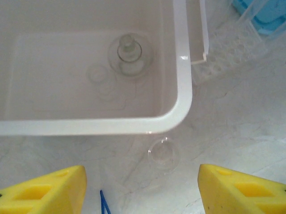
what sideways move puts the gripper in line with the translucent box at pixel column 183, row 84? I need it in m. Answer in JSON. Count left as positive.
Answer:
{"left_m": -0.037}
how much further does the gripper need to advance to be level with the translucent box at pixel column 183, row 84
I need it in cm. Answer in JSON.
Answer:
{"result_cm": 7.8}
